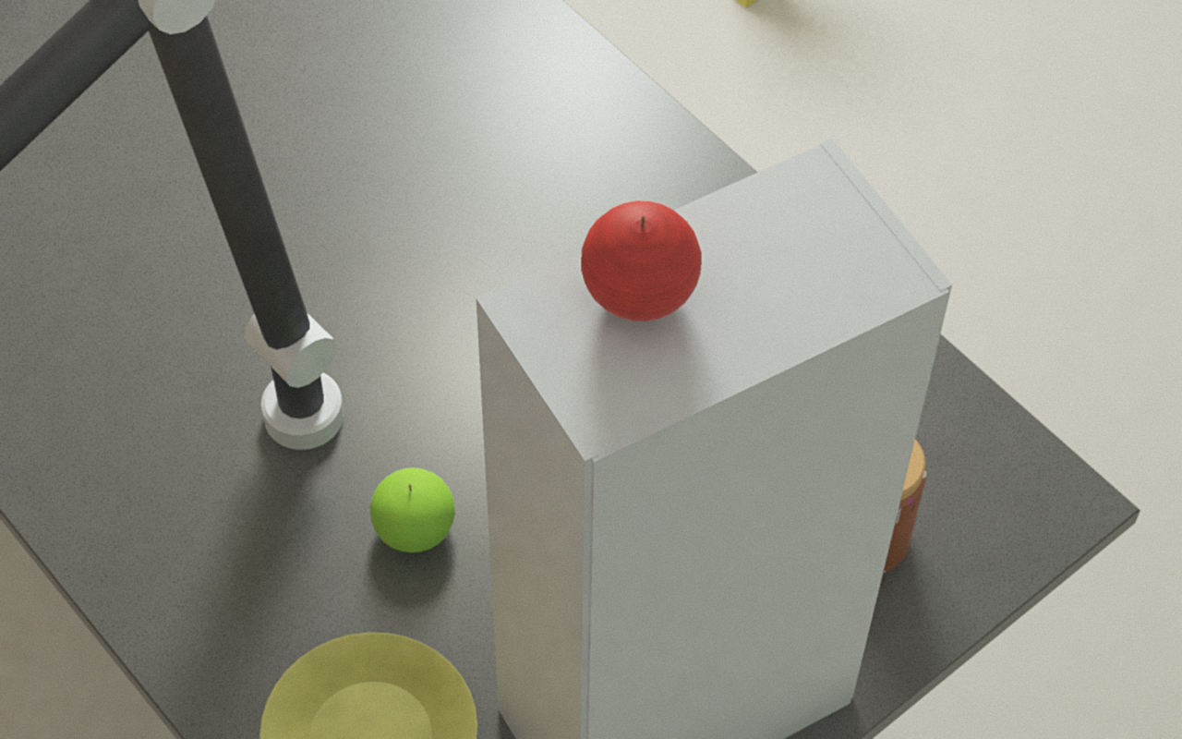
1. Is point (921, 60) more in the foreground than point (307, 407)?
No
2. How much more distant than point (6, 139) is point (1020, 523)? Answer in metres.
0.53 m behind.
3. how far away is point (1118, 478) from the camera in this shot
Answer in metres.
Around 3.30 m.
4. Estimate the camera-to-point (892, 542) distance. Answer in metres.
Estimated at 2.14 m.
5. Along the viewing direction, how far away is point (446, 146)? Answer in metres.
About 2.49 m.
